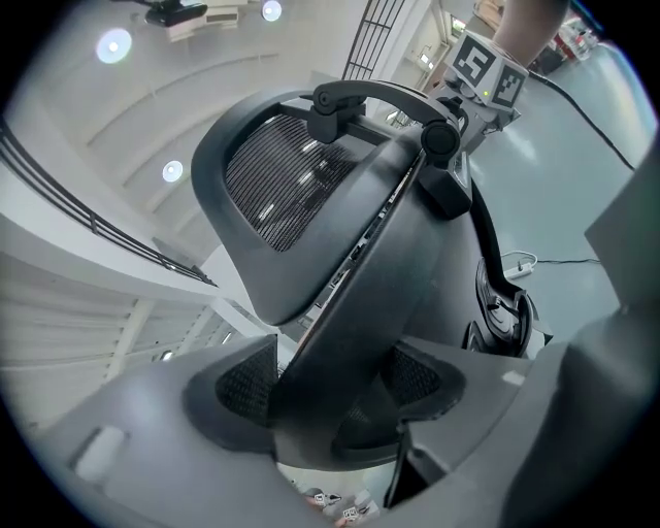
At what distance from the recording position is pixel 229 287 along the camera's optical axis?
133.82 inches

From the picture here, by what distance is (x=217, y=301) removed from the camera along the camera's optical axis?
8.346 feet

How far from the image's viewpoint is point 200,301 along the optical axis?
212.6cm

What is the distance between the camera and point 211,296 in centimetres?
241.7

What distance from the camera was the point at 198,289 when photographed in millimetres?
2084

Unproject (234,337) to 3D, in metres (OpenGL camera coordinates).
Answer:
(-3.232, -2.619, -4.495)

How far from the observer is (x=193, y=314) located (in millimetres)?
2433

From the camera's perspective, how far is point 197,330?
2559mm

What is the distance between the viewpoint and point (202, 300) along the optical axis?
7.158 feet

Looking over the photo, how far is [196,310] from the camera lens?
8.213 feet

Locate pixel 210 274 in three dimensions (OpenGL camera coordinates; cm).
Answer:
(-301.9, -35.5, -338.8)
